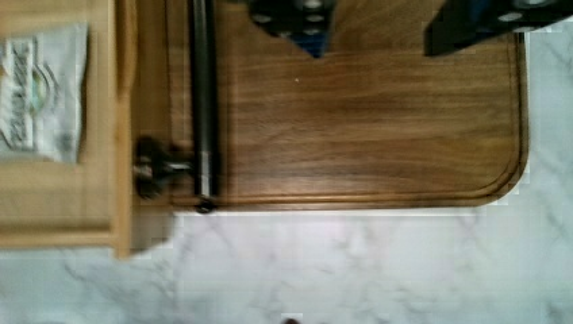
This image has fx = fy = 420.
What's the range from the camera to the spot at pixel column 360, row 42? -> The camera is 40.1 centimeters from the spot at pixel column 360, row 42.
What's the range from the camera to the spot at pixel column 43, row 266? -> The camera is 41.7 centimeters from the spot at pixel column 43, row 266.
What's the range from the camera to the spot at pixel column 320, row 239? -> The camera is 40.6 centimeters from the spot at pixel column 320, row 239.
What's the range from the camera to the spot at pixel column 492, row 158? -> The camera is 39.1 centimeters from the spot at pixel column 492, row 158.
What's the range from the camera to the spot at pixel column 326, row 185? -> The camera is 39.6 centimeters from the spot at pixel column 326, row 185.
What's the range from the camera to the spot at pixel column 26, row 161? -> The camera is 39.2 centimeters from the spot at pixel column 26, row 161.
